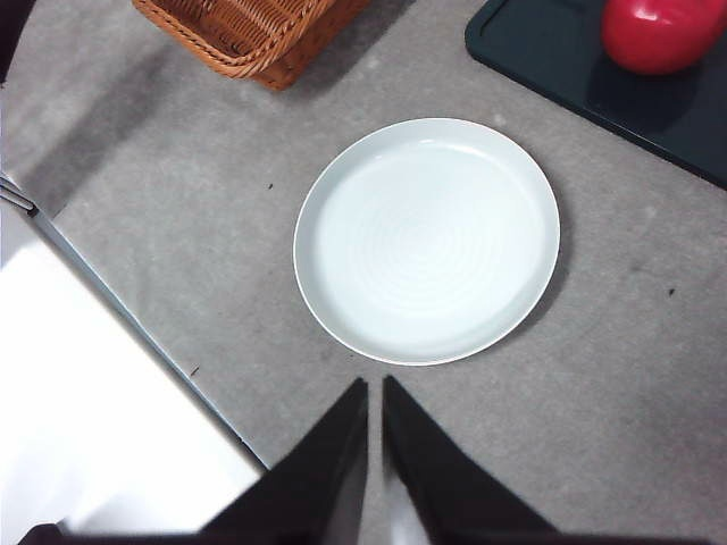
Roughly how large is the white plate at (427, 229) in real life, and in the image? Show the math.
Real span: about 18.4 cm
Edge pixels: (333, 334), (520, 147)
Span in the image = sqrt((520 - 333)^2 + (334 - 147)^2) = 264 px
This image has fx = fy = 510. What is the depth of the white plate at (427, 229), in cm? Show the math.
Depth = focal length * real span / span in the image = 510 * 18.4 / 264 = 35.5 cm
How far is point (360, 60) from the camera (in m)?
0.445
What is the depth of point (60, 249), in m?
0.468
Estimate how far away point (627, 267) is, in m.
0.329
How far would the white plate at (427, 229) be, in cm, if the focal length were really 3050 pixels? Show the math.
Depth = focal length * real span / span in the image = 3050 * 18.4 / 264 = 212.6 cm
